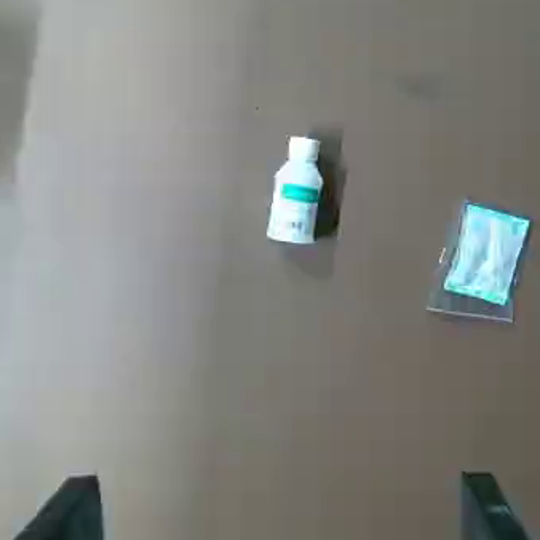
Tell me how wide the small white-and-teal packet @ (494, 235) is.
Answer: Approximately 6 cm
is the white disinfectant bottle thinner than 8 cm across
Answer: Yes
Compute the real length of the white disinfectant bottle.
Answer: Approximately 10 cm
